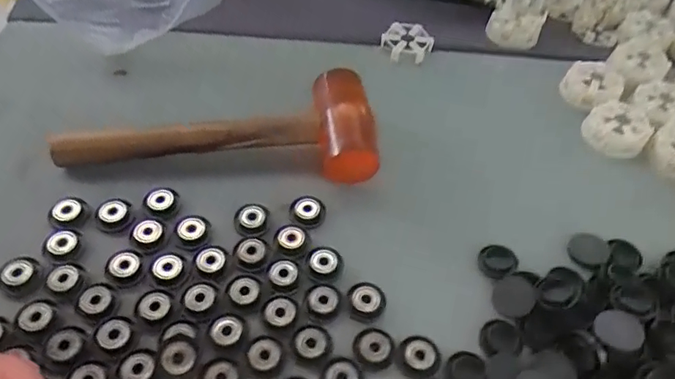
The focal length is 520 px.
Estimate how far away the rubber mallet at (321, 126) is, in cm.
48.4
